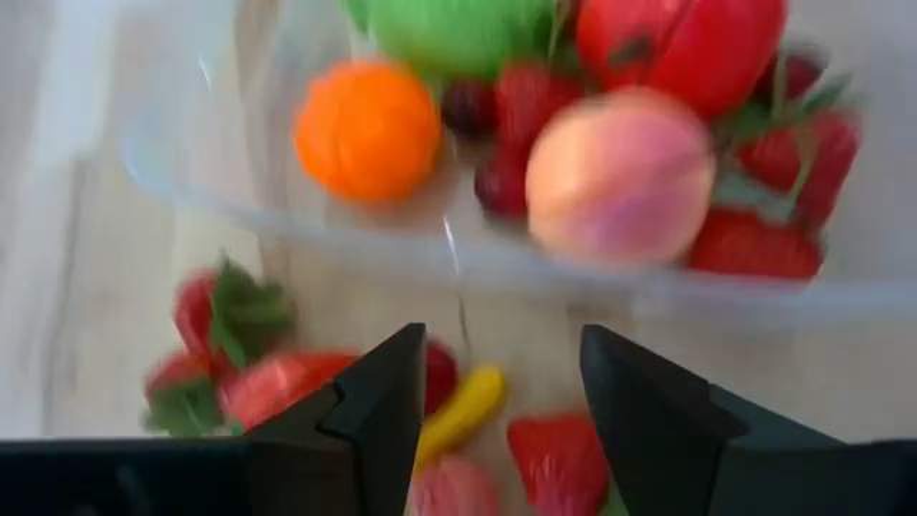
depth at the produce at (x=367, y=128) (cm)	15.2
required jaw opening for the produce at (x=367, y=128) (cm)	5.0
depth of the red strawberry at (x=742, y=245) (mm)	133
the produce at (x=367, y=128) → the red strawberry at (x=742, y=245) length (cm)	12.0
